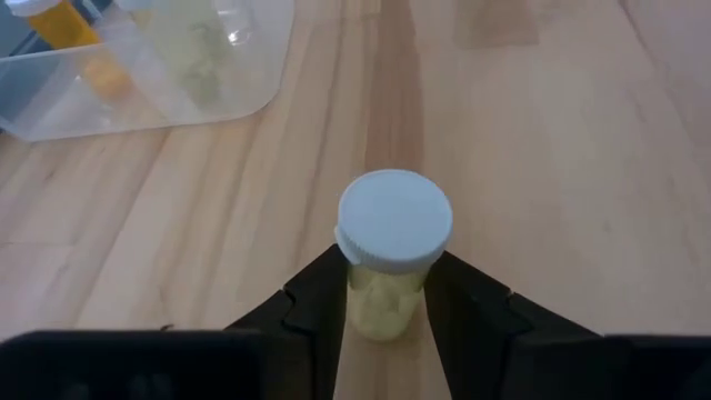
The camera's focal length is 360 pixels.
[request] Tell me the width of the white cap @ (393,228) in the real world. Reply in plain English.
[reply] Approximately 2.7 centimetres.
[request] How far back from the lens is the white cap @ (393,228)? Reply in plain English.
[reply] It's roughly 8.5 centimetres from the lens.
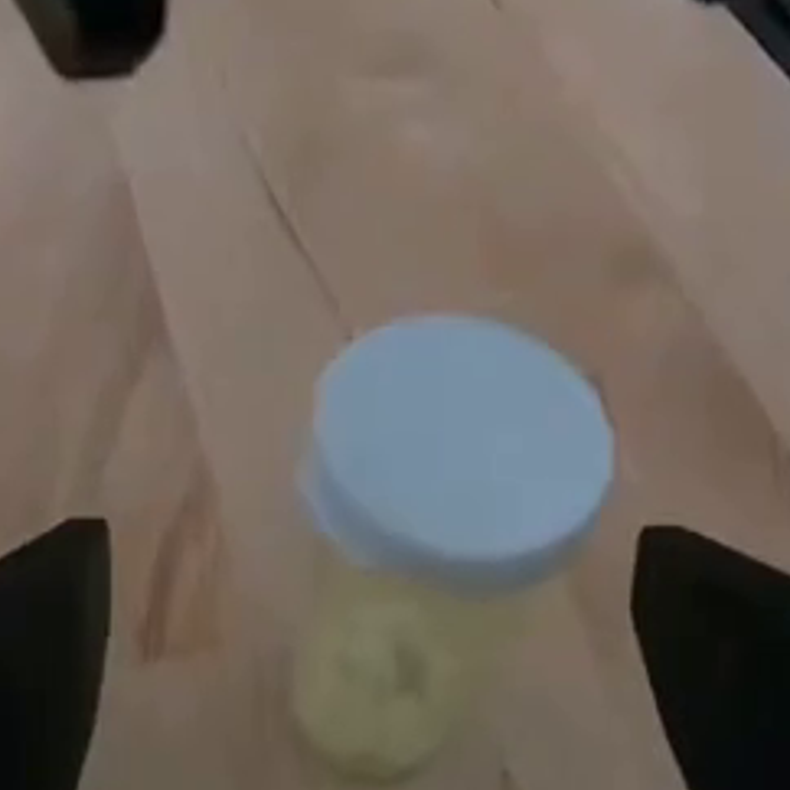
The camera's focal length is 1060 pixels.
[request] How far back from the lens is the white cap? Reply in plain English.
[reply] It's roughly 9.3 centimetres from the lens.
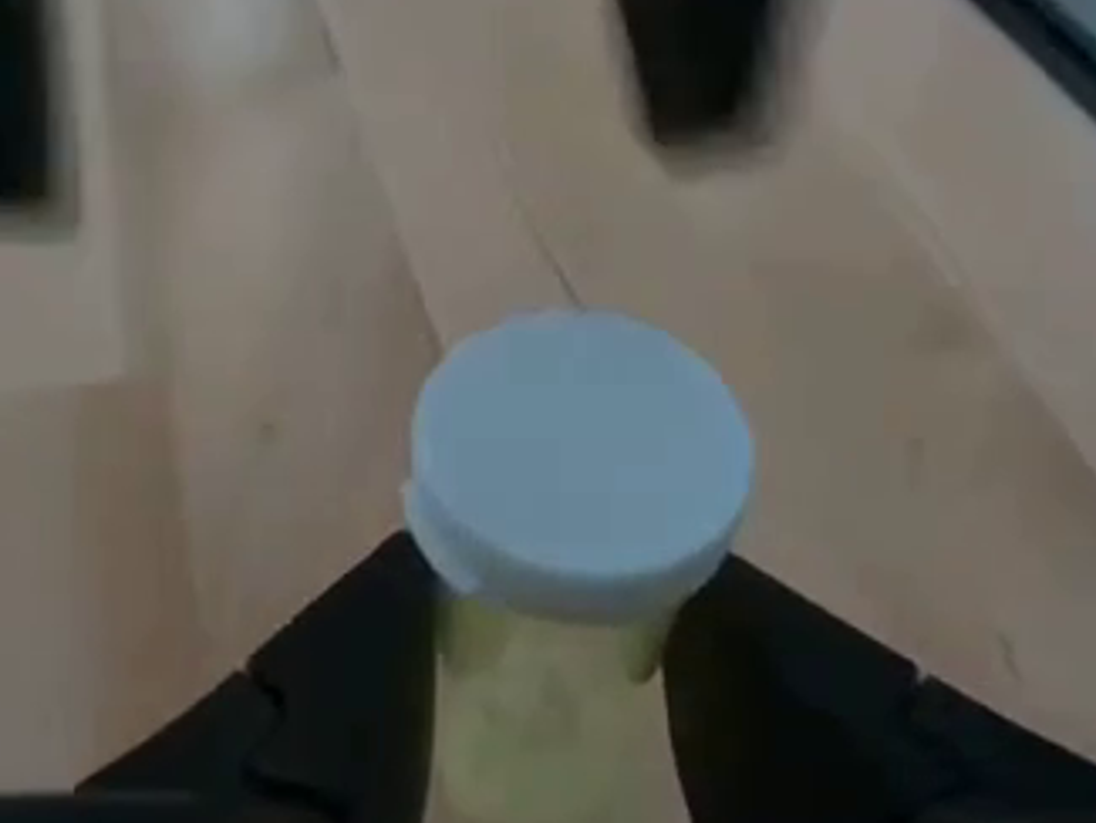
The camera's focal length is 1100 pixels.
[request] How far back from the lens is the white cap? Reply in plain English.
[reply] It's roughly 8.8 centimetres from the lens.
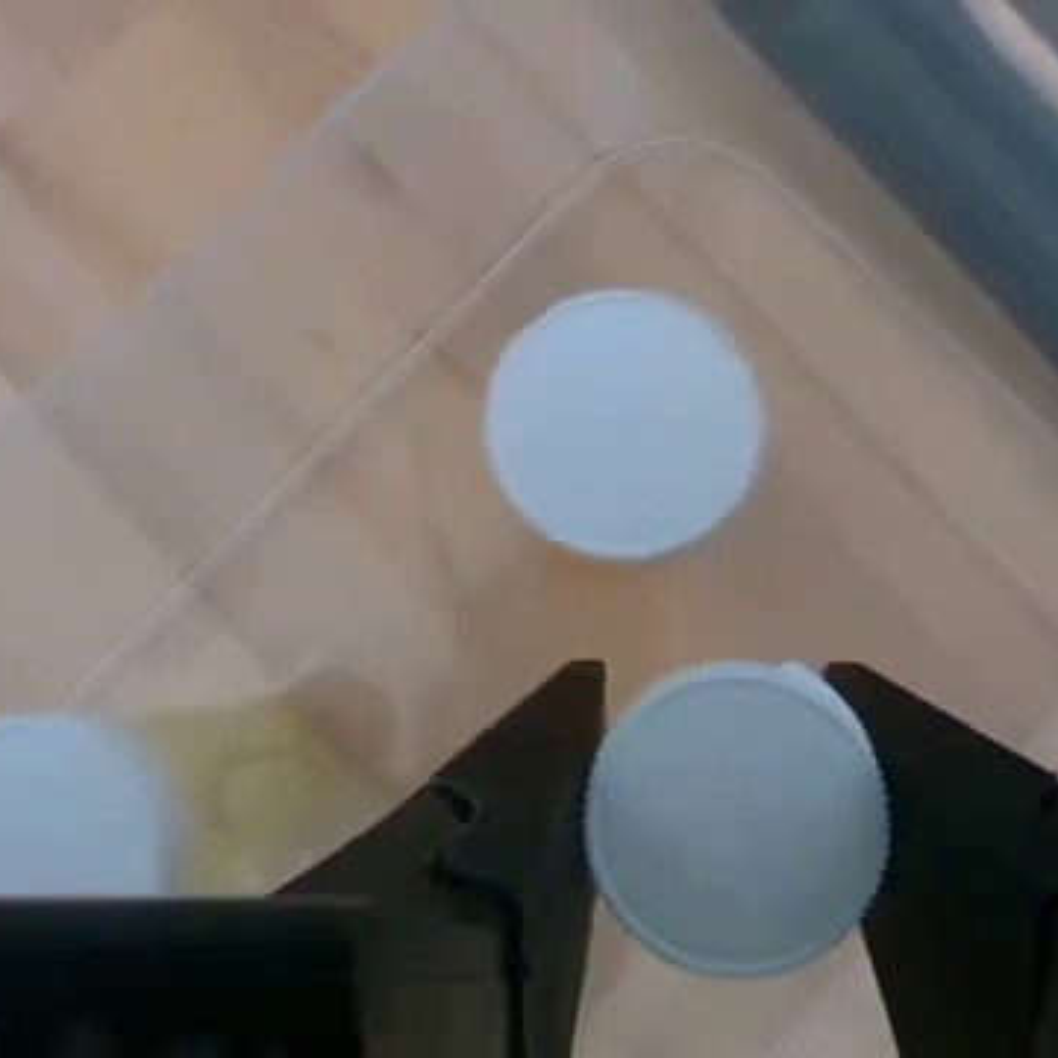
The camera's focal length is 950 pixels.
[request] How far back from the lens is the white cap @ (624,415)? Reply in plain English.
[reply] It's roughly 8.2 centimetres from the lens.
